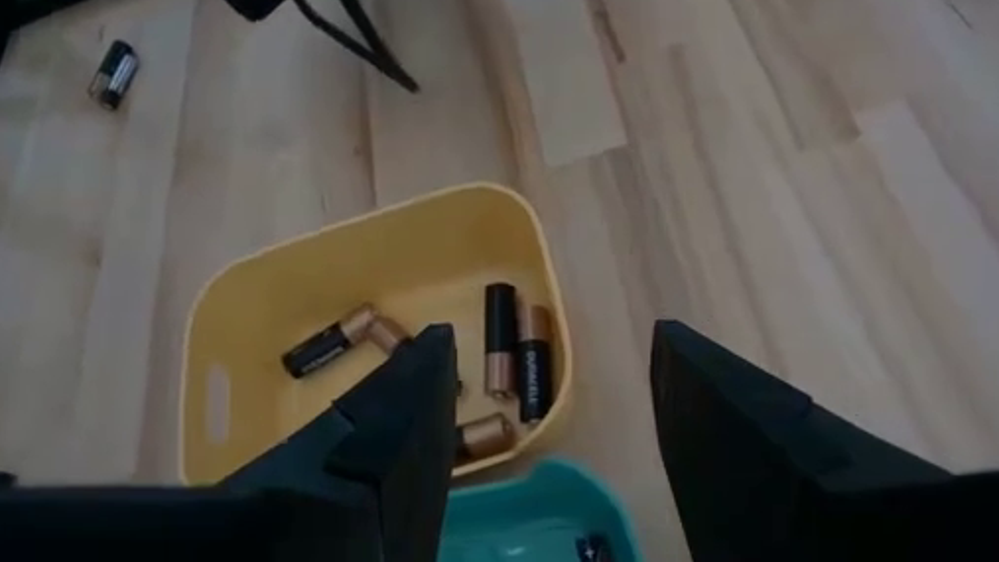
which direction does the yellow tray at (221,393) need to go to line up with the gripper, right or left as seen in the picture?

Right.

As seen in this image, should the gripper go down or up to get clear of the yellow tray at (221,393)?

Up.

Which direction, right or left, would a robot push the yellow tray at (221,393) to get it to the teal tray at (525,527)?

Right.

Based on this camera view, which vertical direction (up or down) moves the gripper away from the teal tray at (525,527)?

Up.

